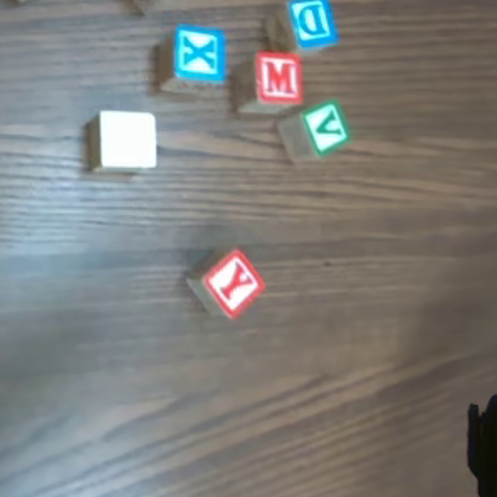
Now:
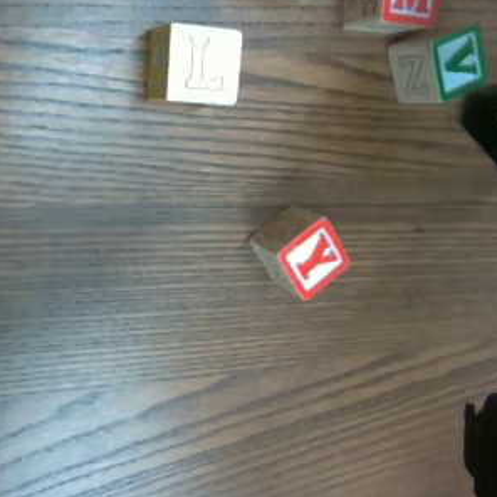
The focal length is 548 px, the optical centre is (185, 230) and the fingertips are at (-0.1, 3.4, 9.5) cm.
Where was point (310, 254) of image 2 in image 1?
[230, 279]
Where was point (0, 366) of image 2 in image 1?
out of view
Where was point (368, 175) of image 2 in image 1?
[276, 221]
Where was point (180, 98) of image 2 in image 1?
[110, 164]
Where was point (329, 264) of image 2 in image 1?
[247, 287]
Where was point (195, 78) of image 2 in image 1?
[120, 149]
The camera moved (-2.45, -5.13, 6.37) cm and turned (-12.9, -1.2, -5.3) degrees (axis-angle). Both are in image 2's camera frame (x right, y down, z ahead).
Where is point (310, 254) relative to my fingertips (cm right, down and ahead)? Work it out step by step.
Same point in image 1: (230, 279)
Lens distortion: small
Corrected for the turn = (230, 279) rotated by (12.9, 1.2, 5.3) degrees = (243, 160)
Shift in y = 160 - 254 = -94 px
Pixels from centre = 160 - 230 = -70 px
Depth = (focal length · move down - pixels from centre · move ahead) / shift = (548 · (-5.13) - (-70) · 6.37) / (-94) = (-2811.24 - (-445.9)) / (-94) = -2365.34 / (-94) = 25.2 cm
Right of the camera = (x - centre x) · depth / focal length = (310 - 185) · 25.2 / 548 = 5.7 cm
Down from the camera = (y - centre y) · depth / focal length = (254 - 230) · 25.2 / 548 = 1.1 cm
From the fingertips = (right, down, depth) - fingertips = (5.7, 1.1, 25.2) - (-0.1, 3.4, 9.5) = (5.8, -2.3, 15.7) cm
If I closed now, would that point be between the fingertips? no
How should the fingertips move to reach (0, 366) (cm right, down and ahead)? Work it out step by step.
Same point in image 1: out of view, so can't triangulate
Estimated depth ≈ 24.6 cm
Right of the camera = (x - centre x) · depth / focal length = (0 - 185) · 24.6 / 548 = -8.3 cm
Down from the camera = (y - centre y) · depth / focal length = (366 - 230) · 24.6 / 548 = 6.1 cm
From the fingertips = (right, down, depth) - fingertips = (-8.3, 6.1, 24.6) - (-0.1, 3.4, 9.5) = (-8.2, 2.7, 15.1) cm
If I closed now, would that point be between the fingertips? no
